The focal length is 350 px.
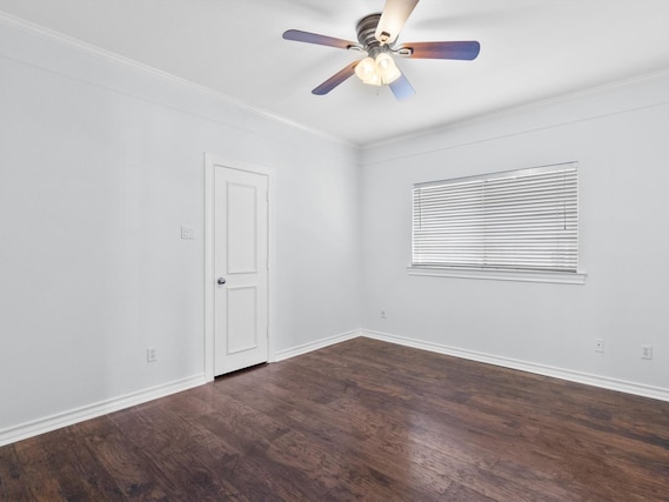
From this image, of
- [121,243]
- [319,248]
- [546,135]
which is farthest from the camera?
[319,248]

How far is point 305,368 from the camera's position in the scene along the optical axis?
369cm

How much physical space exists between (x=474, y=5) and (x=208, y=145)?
8.19 ft

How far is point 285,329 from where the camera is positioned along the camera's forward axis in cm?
409

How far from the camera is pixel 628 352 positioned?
293 cm

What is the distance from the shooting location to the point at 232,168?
3588 millimetres

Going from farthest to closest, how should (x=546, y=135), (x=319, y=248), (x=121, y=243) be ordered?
(x=319, y=248) → (x=546, y=135) → (x=121, y=243)

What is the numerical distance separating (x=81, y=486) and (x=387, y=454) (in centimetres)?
170

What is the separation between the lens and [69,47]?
103 inches

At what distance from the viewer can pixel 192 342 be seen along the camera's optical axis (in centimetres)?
329

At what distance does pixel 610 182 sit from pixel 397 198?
2.32 m

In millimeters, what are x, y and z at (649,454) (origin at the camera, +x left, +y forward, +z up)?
(-1925, 2030, -1241)

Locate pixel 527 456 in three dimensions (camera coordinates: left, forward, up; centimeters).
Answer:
(-117, 205, -125)

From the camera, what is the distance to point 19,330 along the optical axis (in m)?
2.42

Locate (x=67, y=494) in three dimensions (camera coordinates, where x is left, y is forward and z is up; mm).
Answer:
(1383, 1875, -1266)

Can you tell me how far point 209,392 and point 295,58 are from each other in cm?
290

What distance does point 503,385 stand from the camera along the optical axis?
3.14 metres

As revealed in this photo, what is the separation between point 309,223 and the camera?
4386mm

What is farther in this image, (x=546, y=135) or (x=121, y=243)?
(x=546, y=135)

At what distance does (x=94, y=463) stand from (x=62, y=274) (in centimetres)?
130

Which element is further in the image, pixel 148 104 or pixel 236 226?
pixel 236 226

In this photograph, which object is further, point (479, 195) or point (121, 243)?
point (479, 195)

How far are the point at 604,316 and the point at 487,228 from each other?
1.37 m
